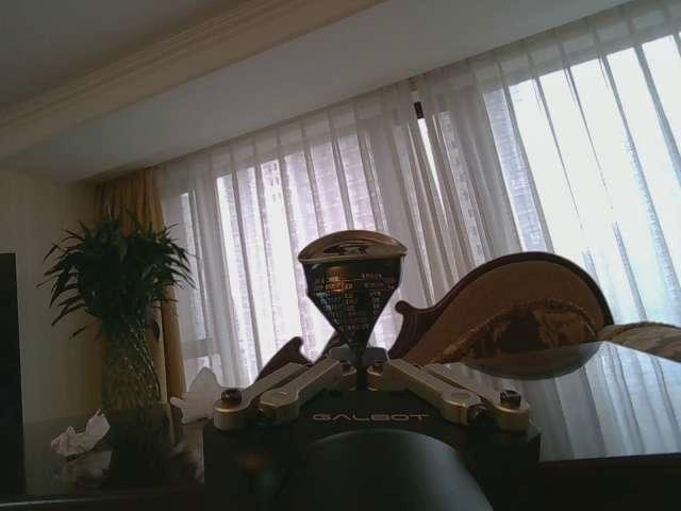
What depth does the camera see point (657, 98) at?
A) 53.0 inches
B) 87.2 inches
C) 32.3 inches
B
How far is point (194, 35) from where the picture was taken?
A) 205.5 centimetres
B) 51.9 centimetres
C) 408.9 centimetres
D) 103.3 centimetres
A
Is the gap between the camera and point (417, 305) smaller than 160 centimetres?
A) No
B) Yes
A
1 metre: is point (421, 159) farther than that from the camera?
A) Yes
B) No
A
